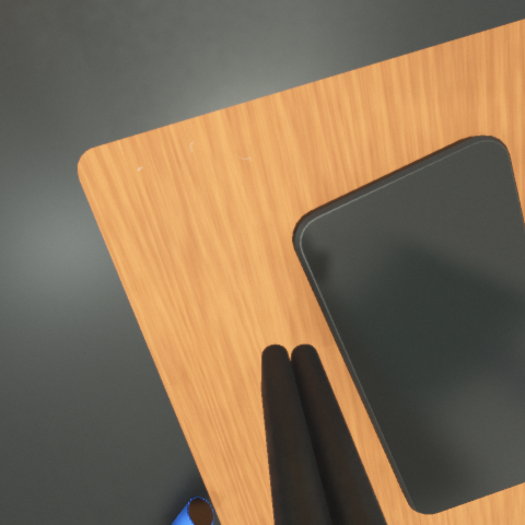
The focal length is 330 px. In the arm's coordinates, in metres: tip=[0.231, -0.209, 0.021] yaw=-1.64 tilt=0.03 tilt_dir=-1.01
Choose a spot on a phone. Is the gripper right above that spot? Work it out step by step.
Phone: at (442, 323)
Where the gripper would land: (278, 335)
Gap right in the picture ≈ 0.061 m
Gap up in the picture ≈ 0.008 m
Picture right, in the arm's axes = (cos(yaw), sin(yaw)) = (cos(-1.64), sin(-1.64)) = (-0.069, -0.998)
Picture up, in the arm's axes = (-sin(yaw), cos(yaw)) = (0.998, -0.069)
Move = gap right * picture right + gap up * picture up = 0.061 * (-0.069, -0.998) + 0.008 * (0.998, -0.069) = (0.004, -0.061) m
New position = tip + move = (0.231, -0.209) + (0.004, -0.061) = (0.235, -0.270) m
Distance to move = sqrt(0.004^2 + (-0.061)^2) = 0.061 m
Lined up (within 0.02 m)? 0.061 >= 0.02, so no
